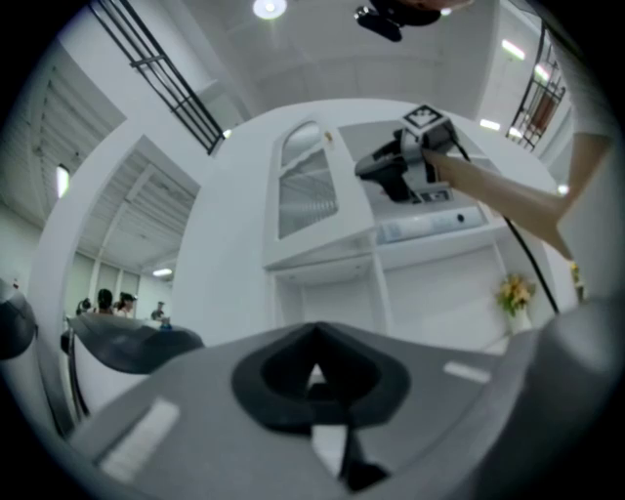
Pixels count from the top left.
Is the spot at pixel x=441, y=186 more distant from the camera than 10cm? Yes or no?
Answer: Yes.
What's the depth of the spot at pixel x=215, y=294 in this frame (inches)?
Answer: 27.7in or so.
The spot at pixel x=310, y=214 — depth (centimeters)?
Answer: 41.6cm.
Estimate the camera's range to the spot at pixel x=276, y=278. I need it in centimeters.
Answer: Its depth is about 39.1cm.
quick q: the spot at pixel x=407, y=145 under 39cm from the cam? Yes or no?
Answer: Yes.
